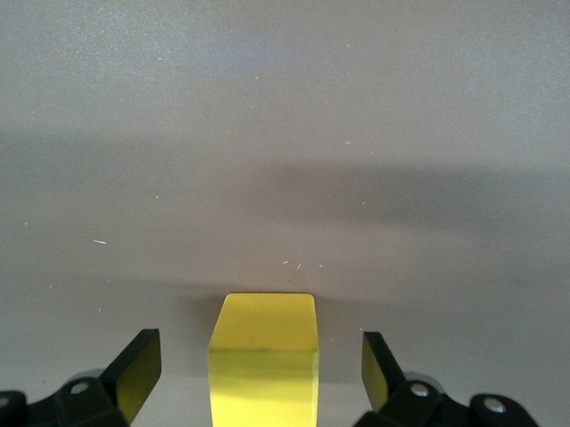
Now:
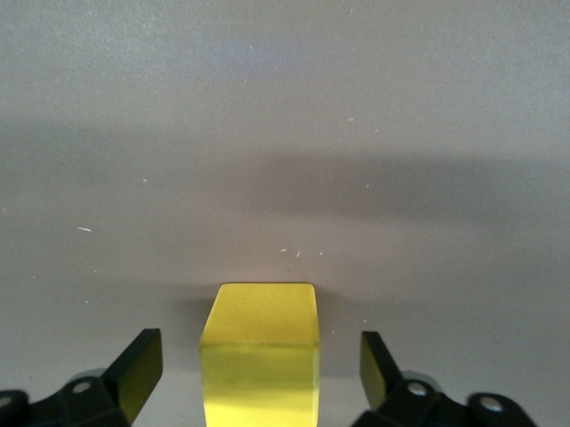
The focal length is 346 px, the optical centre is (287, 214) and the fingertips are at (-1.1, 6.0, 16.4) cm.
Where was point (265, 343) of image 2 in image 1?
[268, 349]
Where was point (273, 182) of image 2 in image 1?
[277, 197]
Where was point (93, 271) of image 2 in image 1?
[106, 281]
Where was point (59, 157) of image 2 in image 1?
[78, 175]
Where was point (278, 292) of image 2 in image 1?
[280, 301]
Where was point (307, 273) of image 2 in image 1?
[308, 283]
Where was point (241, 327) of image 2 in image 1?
[246, 335]
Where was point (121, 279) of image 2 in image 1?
[132, 288]
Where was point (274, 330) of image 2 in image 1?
[277, 337]
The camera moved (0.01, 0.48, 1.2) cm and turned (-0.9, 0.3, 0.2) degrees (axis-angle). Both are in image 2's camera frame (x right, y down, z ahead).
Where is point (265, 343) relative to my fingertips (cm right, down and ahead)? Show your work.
Match in image 1: (268, 349)
Lens distortion: small
Without the rotation = (268, 349) rotated by (0.9, -0.3, -0.2) degrees = (267, 343)
Parallax in x = 267 - 265 = 2 px, too small to triangulate
Estimated depth: about 13.6 cm
Right of the camera = (x - centre x) * depth / focal length = (265 - 287) * 13.6 / 346 = -0.9 cm
Down from the camera = (y - centre y) * depth / focal length = (343 - 214) * 13.6 / 346 = 5.1 cm
Offset = (right, down, depth) - fingertips = (-0.9, 5.1, 13.6) - (-1.1, 6.0, 16.4) = (0.2, -0.9, -2.8) cm
If I closed now, would that point be between the fingertips? maybe
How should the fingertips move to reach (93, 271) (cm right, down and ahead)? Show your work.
Match in image 1: (106, 281)
Lens distortion: small, but the parallax is too slight for a reliable depth
Estimated depth: about 18.1 cm
Right of the camera: about -10.3 cm
Down from the camera: about 3.0 cm
Offset = (right, down, depth) - fingertips = (-10.3, 3.0, 18.1) - (-1.1, 6.0, 16.4) = (-9.2, -3.0, 1.7) cm
If I closed now, would that point be between the fingertips? no
